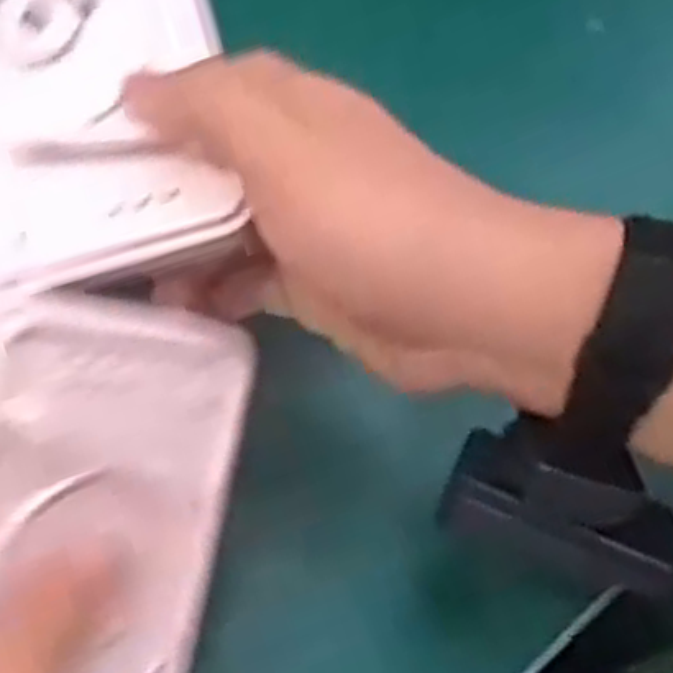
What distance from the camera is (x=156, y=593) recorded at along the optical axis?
0.358m

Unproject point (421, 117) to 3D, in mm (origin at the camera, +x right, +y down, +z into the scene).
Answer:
(63, -163, 874)

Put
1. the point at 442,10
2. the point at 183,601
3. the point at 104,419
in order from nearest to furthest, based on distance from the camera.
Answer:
the point at 104,419 < the point at 183,601 < the point at 442,10

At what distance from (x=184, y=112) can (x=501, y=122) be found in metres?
0.528

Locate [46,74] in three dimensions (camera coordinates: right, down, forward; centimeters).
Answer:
(-9.1, -8.2, 36.0)

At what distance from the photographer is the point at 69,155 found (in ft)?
1.180

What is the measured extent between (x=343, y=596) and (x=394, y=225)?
0.187 meters

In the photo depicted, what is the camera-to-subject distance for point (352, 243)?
1.125 ft

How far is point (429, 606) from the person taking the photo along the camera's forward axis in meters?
0.463

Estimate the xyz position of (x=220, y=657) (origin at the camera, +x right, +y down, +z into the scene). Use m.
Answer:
(-0.045, 0.124, 0.454)

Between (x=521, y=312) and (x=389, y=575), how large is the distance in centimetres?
17.2

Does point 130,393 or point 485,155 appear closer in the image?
point 130,393

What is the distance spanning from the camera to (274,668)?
17.80 inches

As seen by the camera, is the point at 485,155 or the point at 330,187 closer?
the point at 330,187

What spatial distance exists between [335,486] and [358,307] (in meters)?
0.165

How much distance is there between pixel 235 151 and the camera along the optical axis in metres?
0.339

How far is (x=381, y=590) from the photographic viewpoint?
18.53 inches

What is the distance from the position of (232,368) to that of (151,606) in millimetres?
77

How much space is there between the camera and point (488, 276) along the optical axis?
0.339m

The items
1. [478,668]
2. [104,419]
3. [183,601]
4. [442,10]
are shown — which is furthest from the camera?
[442,10]

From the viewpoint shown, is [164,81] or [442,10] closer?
[164,81]

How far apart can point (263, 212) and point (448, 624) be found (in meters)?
0.197

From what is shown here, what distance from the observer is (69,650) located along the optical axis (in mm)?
323
